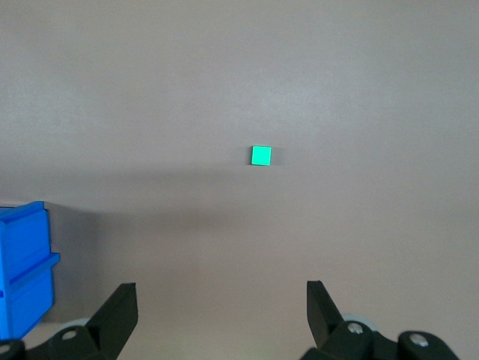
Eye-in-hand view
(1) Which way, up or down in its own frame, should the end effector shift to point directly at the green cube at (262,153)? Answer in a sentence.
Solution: To aim directly at the green cube at (262,153), the end effector must shift, in its own frame, up.
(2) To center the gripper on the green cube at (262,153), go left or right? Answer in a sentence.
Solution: Measured against the claw, the green cube at (262,153) lies right.
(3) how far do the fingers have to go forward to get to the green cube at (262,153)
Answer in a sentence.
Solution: The along-axis distance from the fingertips to the green cube at (262,153) works out to 41.1cm.
